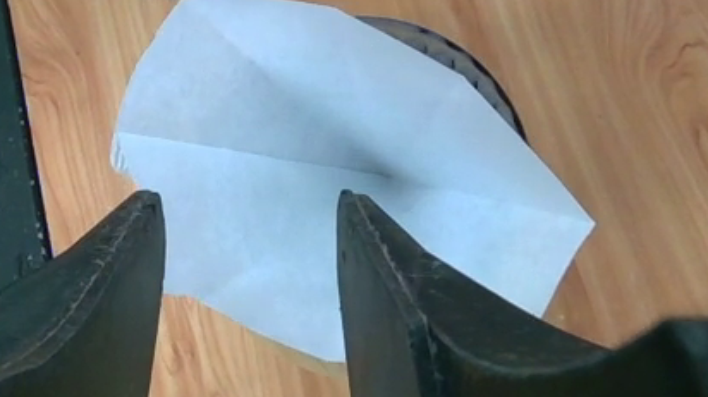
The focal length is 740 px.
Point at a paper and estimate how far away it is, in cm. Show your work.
Position in the image: (287, 107)
Endpoints: (128, 88), (549, 299)
Size in pixels = sqrt((549 - 128)**2 + (299 - 88)**2) = 471 px
True size ~ 11.7 cm
Distance = focal length * true size / size in pixels = 740 * 11.7 / 471 = 18.4 cm
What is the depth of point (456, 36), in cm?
41.4
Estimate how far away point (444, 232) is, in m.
0.179
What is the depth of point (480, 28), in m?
0.413
